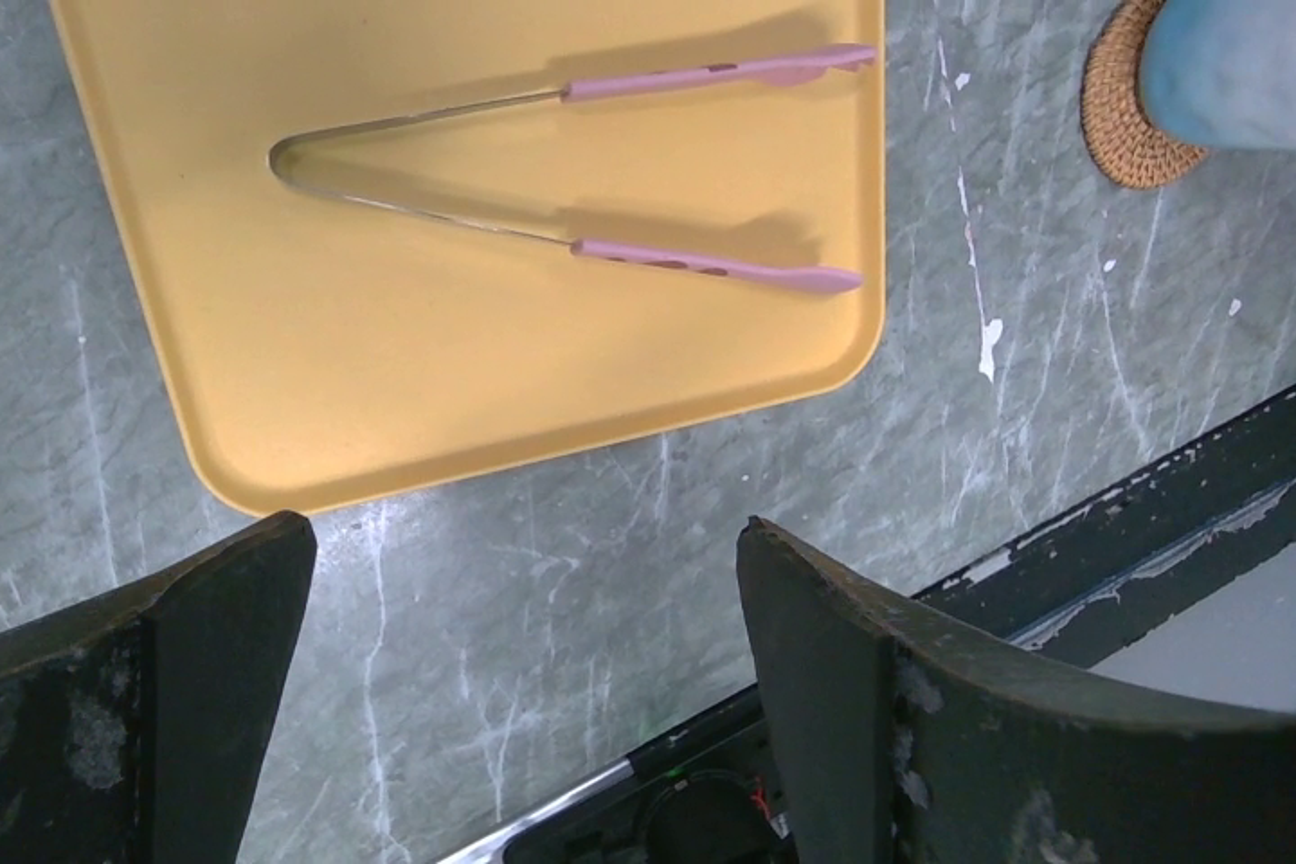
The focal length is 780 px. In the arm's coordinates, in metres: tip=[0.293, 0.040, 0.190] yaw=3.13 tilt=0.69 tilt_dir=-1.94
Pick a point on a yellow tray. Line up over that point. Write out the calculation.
Yellow tray: pixel (398, 351)
Where the gripper would land: (416, 372)
Gap right in the picture ≈ -0.007 m
Gap up in the picture ≈ 0.008 m
Picture right, in the arm's axes = (cos(yaw), sin(yaw)) = (cos(3.13), sin(3.13)) = (-1.000, 0.012)
Picture up, in the arm's axes = (-sin(yaw), cos(yaw)) = (-0.012, -1.000)
Move = gap right · picture right + gap up · picture up = -0.007 · (-1.000, 0.012) + 0.008 · (-0.012, -1.000) = (0.007, -0.008) m
Target = tip + move = (0.293, 0.040) + (0.007, -0.008) = (0.300, 0.032) m
Length of the move = √(0.007² + (-0.008)²) = 0.011 m
Lined up already (within 0.02 m)? 0.011 < 0.02, so yes
